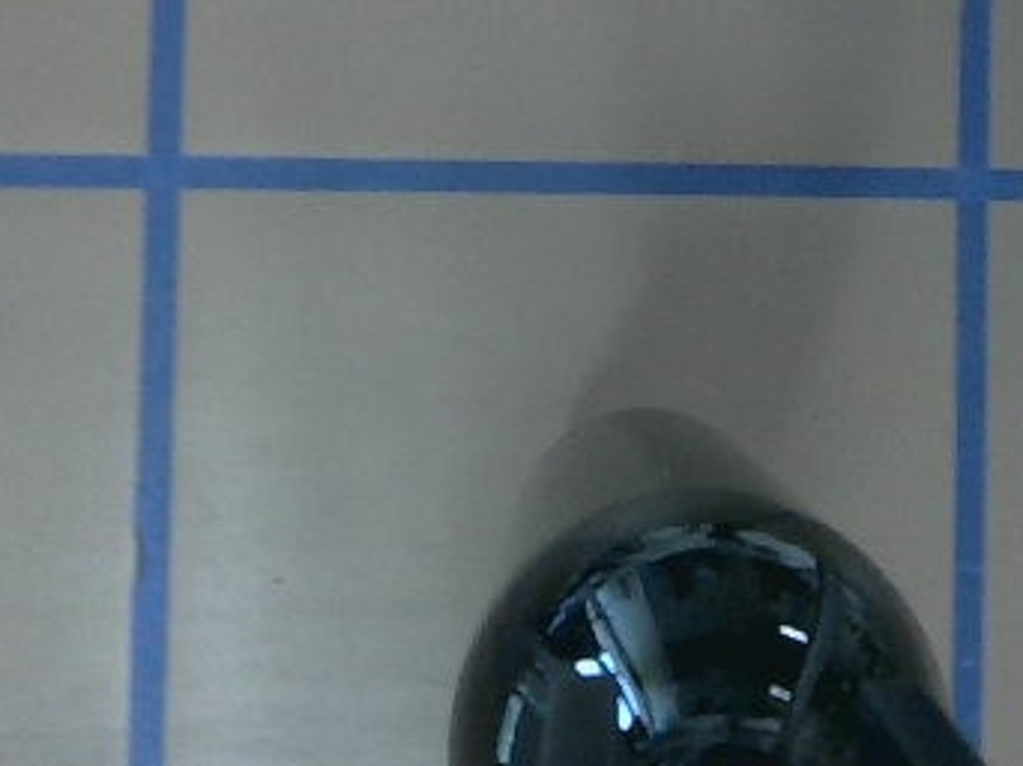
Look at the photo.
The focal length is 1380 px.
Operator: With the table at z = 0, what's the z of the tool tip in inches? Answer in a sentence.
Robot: The drop is 10.0 in.
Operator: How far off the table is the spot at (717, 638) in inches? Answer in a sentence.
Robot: Its height is 9.3 in.
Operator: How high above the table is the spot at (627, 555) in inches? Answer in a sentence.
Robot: Its height is 8.8 in.
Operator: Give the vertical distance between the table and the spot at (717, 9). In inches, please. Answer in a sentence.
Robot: It's 0.0 in up.
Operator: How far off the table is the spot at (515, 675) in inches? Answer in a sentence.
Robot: It's 8.8 in up.
